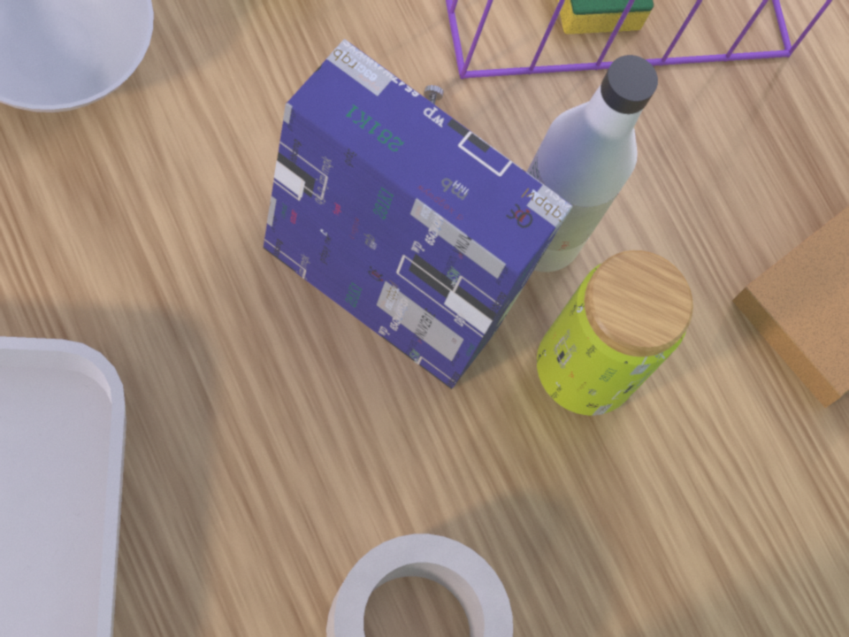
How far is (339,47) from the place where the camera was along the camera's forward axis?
0.881 metres

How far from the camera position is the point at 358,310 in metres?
1.042

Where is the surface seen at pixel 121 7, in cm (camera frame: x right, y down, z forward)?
(-21.5, -22.1, 108.7)

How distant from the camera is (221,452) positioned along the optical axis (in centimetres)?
101.0

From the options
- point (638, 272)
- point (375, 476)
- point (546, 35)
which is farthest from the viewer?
point (546, 35)

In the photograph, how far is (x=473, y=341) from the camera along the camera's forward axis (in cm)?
96.2

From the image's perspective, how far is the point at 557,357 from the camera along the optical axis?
1011mm

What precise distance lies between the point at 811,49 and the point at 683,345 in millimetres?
277

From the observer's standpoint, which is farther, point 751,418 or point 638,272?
point 751,418

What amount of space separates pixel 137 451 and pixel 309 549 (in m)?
0.129

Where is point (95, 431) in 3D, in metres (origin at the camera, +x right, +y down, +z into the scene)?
(-0.214, 0.074, 0.998)

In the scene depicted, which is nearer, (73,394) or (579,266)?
(73,394)

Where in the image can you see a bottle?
(592,154)

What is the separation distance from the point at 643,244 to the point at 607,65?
0.144 m

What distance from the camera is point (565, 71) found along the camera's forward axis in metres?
1.147

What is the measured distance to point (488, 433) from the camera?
104.4cm

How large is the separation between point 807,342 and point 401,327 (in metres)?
0.289

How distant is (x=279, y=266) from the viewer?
3.481ft
